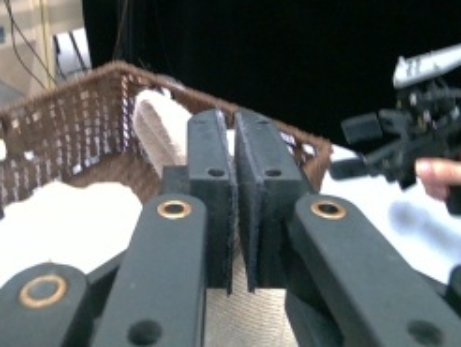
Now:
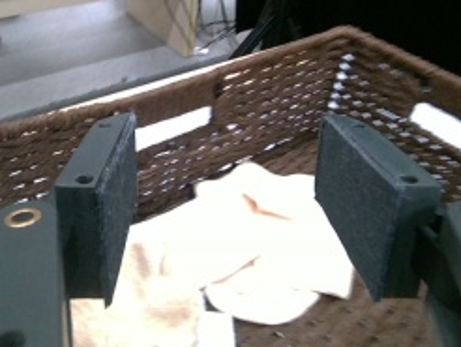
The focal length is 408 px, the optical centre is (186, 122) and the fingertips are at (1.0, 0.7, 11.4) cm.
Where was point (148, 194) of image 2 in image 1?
out of view
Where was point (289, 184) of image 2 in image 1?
[90, 193]
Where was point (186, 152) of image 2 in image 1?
out of view
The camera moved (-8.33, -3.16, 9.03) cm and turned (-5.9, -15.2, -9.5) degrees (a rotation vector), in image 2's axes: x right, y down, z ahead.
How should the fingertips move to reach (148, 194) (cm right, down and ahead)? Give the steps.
Same point in image 1: out of view, so can't triangulate
Depth ~ 32.8 cm
Right of the camera = (x - centre x) * depth / focal length = (148 - 186) * 32.8 / 408 = -3.1 cm
Down from the camera = (y - centre y) * depth / focal length = (194 - 122) * 32.8 / 408 = 5.8 cm
Offset = (right, down, depth) - fingertips = (-3.1, 5.8, 32.8) - (1.0, 0.7, 11.4) = (-4.1, 5.1, 21.4) cm
Would the fingertips close on that exact spot? no
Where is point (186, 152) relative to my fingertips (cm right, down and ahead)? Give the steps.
Same point in image 1: out of view, so can't triangulate
Depth ~ 32.9 cm
Right of the camera = (x - centre x) * depth / focal length = (186 - 186) * 32.9 / 408 = 0.0 cm
Down from the camera = (y - centre y) * depth / focal length = (152 - 122) * 32.9 / 408 = 2.4 cm
Offset = (right, down, depth) - fingertips = (0.0, 2.4, 32.9) - (1.0, 0.7, 11.4) = (-1.0, 1.7, 21.5) cm
Would the fingertips close on that exact spot? no
